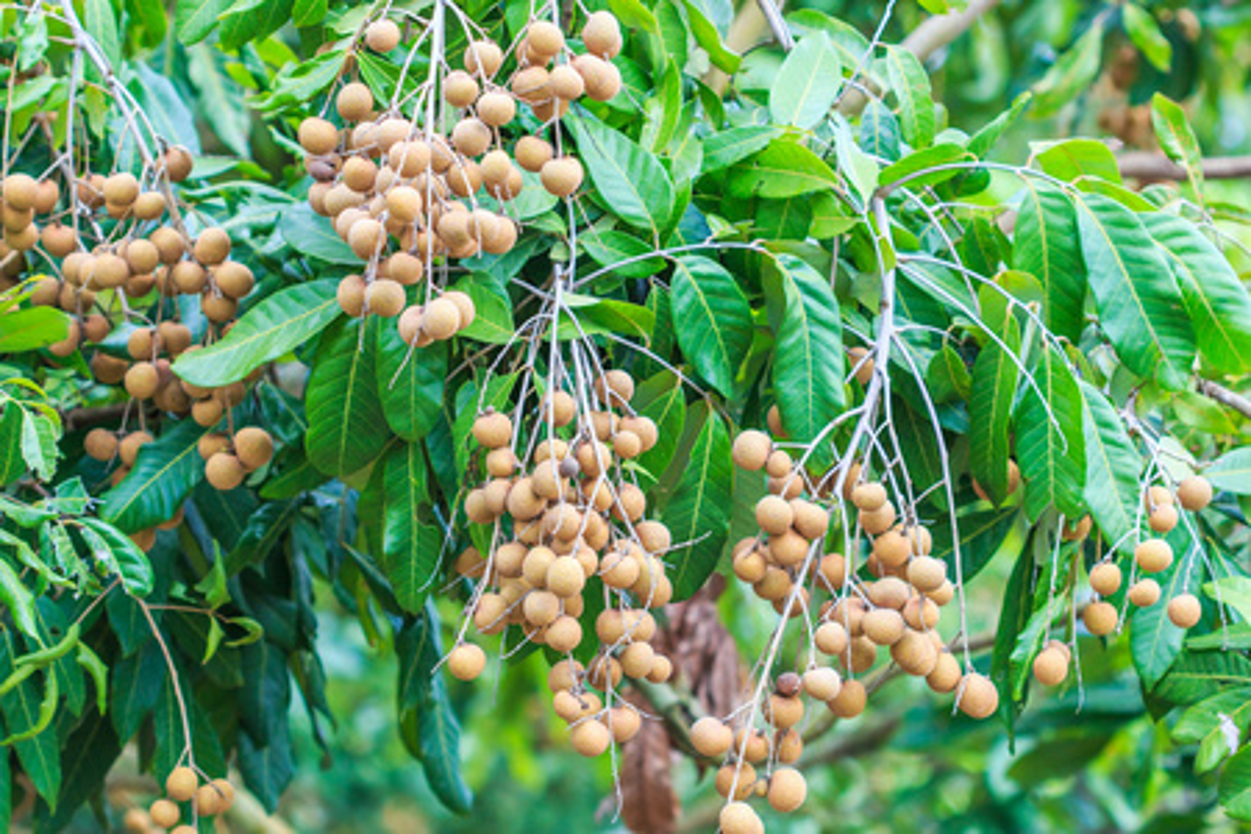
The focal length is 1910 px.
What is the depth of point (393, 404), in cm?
117.8
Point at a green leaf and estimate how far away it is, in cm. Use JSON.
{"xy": [1135, 293], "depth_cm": 119.3}
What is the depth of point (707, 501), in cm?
121.4
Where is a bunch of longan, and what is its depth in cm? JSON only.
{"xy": [571, 551], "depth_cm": 109.2}
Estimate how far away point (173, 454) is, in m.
1.331
